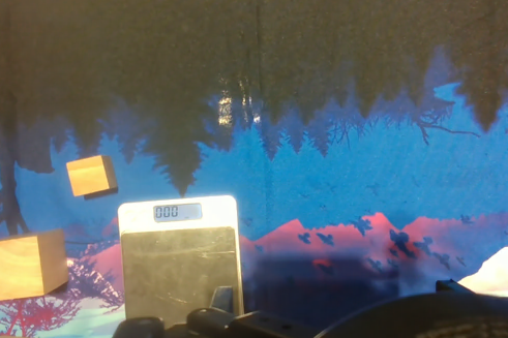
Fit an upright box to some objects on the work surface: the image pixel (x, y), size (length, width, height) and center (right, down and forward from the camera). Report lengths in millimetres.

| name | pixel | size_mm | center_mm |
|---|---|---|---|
| wooden cube | [88, 176] | [33, 31, 29] | [-140, 6, 413] |

